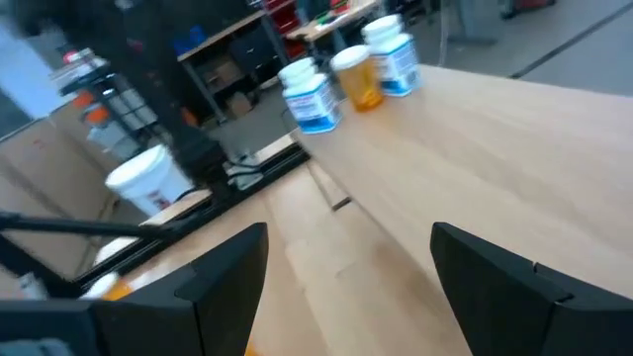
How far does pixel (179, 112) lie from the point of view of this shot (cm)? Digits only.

58

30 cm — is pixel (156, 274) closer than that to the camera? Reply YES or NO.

NO

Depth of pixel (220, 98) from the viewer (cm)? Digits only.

415

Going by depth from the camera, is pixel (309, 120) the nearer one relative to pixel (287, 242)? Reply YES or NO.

YES

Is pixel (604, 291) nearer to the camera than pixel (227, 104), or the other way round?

pixel (604, 291)

